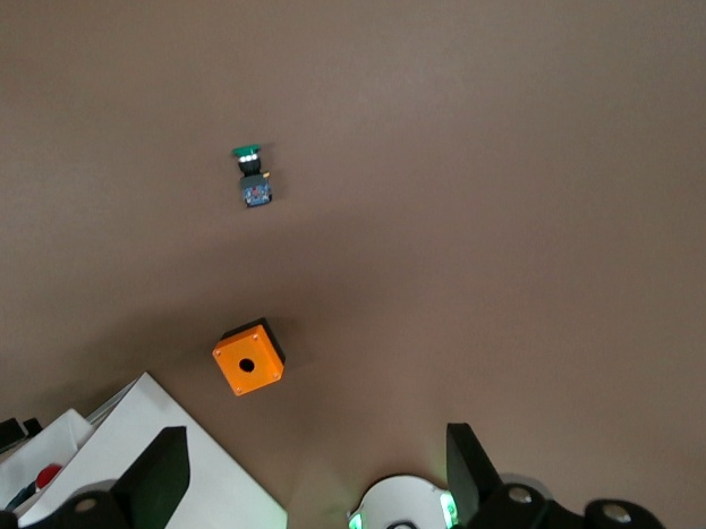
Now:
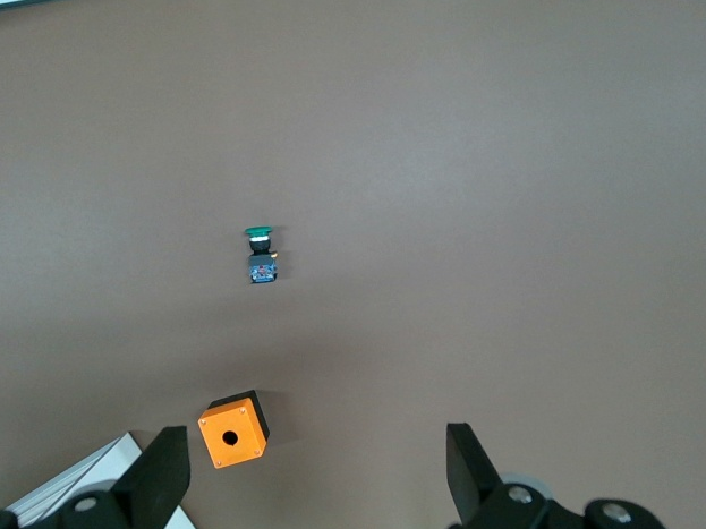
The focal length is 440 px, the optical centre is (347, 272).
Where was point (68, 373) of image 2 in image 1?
[75, 320]
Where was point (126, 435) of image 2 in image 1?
[144, 375]
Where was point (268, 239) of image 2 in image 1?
[257, 158]
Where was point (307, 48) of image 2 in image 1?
out of view
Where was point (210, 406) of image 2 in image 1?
[222, 336]
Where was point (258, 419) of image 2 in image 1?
[273, 345]
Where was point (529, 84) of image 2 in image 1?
out of view
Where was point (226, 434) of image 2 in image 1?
[242, 362]
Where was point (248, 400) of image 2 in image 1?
[260, 327]
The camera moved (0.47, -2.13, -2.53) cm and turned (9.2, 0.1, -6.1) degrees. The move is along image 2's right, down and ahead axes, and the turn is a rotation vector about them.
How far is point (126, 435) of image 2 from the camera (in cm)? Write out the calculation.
Same point in image 1: (144, 375)
Lens distortion: small
With the camera's turn undone = (144, 375) rotated by (-9.2, -0.1, 6.1) degrees = (119, 429)
Shift in x = 119 - 126 = -7 px, too small to triangulate
Estimated depth ≈ 67.1 cm
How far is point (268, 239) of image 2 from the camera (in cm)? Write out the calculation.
Same point in image 1: (257, 158)
Lens distortion: small
With the camera's turn undone = (257, 158) rotated by (-9.2, -0.1, 6.1) degrees = (267, 222)
Shift in y = 222 - 239 = -17 px
Pixels from centre = 222 - 272 = -50 px
Depth = (focal length · move down - pixels from centre · move ahead) / shift = (440 · (-2.13) - (-50) · (-2.53)) / (-17) = (-937.2 - 126.5) / (-17) = -1063.7 / (-17) = 62.6 cm
